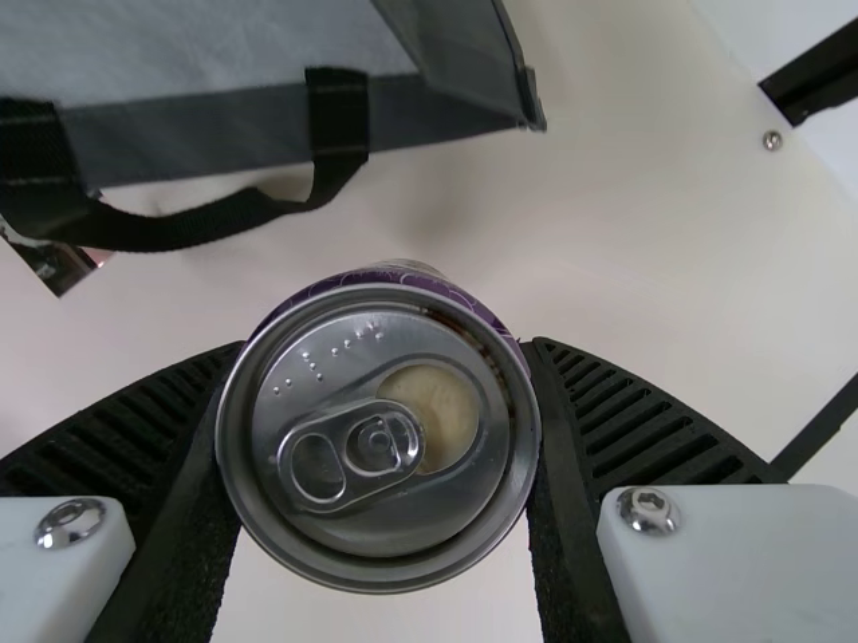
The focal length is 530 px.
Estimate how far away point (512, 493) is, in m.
0.092
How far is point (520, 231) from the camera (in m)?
0.339
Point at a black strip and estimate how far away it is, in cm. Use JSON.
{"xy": [821, 81], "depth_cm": 32.3}
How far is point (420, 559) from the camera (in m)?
0.092
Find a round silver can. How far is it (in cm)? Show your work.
Position in the image: (377, 445)
Edge pixels: (226, 482), (529, 381)
Apparent span = sqrt((529 - 226)**2 + (482 - 381)**2) = 319 px
Real span ~ 5.4 cm
Depth = focal length * real span / apparent span = 530 * 5.4 / 319 = 9.0 cm
